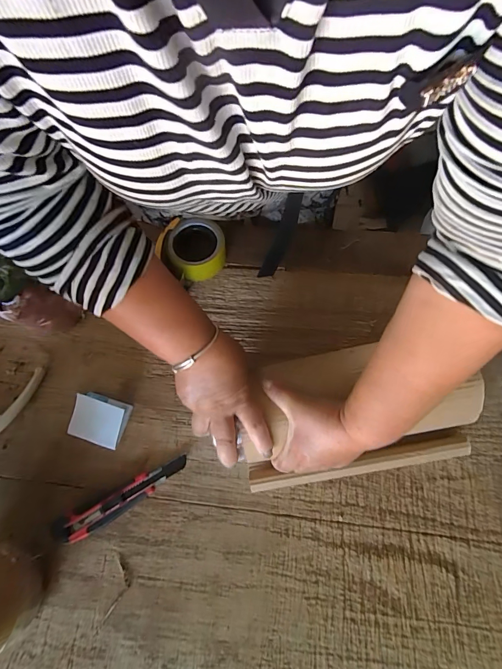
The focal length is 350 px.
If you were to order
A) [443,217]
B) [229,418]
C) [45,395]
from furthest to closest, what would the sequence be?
[45,395], [229,418], [443,217]

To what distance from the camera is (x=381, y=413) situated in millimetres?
322

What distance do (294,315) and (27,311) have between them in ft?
1.29

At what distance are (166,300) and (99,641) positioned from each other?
43.0 cm

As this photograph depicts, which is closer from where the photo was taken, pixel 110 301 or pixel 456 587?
pixel 110 301

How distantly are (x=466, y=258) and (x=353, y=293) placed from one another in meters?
0.32

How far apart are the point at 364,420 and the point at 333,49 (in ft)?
0.93

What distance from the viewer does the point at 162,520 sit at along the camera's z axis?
471mm

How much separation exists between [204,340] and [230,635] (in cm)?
36.6

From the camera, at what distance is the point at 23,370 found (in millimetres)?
535

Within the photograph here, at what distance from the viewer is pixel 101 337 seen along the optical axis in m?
0.56

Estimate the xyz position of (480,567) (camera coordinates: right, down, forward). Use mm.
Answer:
(286, 290, 437)

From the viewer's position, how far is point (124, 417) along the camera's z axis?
1.680 ft

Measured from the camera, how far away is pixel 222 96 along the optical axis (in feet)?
0.61

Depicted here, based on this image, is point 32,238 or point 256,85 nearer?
point 256,85

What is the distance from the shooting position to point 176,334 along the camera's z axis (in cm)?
35.0

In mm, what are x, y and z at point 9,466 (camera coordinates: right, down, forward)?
(-346, 188, 502)

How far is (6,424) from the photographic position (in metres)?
0.52

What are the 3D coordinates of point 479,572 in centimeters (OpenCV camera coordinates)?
(28.4, 29.5, 43.5)

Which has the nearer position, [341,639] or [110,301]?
[110,301]

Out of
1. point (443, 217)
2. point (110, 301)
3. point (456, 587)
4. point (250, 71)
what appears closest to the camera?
point (250, 71)

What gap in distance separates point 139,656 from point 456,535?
418 mm

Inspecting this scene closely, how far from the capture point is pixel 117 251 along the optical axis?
0.30m
